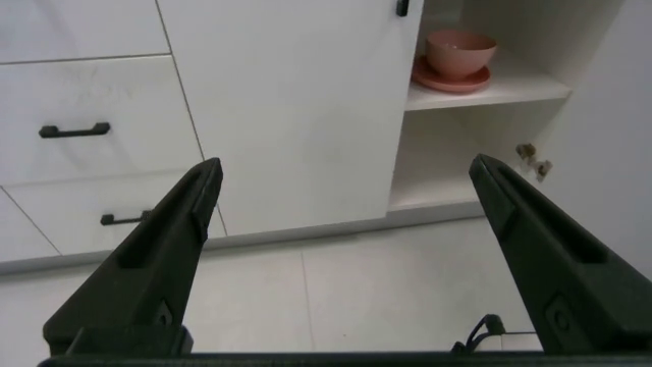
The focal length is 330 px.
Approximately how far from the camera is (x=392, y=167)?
73.6cm

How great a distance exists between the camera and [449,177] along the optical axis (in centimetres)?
91.7

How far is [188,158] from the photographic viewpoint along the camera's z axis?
633 millimetres

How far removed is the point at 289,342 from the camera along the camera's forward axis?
713 mm

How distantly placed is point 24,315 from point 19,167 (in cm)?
37.3

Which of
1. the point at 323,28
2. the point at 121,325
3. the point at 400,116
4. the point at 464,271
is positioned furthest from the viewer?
the point at 464,271

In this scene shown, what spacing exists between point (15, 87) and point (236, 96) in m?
0.334

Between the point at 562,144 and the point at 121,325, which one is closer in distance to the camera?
the point at 121,325

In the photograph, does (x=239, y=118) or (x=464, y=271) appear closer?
(x=239, y=118)

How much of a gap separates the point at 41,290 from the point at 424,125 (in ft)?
3.647

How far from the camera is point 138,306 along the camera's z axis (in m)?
0.068

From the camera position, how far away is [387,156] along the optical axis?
71.3cm

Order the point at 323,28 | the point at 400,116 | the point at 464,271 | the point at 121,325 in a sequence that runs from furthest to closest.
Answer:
1. the point at 464,271
2. the point at 400,116
3. the point at 323,28
4. the point at 121,325

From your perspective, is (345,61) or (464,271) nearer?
(345,61)

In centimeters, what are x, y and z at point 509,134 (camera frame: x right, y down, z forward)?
(49.1, -14.4, 88.9)

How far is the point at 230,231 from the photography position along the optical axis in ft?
2.541

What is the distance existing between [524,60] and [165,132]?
2.720ft

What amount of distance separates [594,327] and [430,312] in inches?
30.10

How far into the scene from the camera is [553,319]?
0.277 ft

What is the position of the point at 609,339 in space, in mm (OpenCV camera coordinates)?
(56, 30, 66)

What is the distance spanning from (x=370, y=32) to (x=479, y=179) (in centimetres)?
48.4

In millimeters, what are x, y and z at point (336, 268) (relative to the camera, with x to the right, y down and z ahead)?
(28, 203, 846)

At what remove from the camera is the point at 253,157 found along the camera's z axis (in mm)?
654
